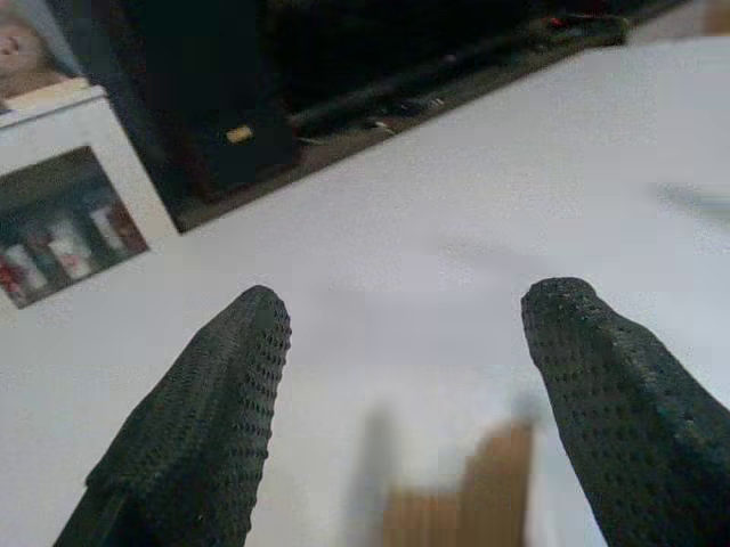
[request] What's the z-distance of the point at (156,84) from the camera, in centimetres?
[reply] 85.4 centimetres.
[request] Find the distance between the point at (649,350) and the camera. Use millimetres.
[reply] 69 millimetres.
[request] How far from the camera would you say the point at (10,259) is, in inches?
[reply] 33.1 inches.
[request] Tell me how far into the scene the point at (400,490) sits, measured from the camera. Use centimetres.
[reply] 18.2 centimetres.
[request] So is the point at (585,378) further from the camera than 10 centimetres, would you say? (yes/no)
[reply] No.
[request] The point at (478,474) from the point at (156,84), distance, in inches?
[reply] 35.9 inches.
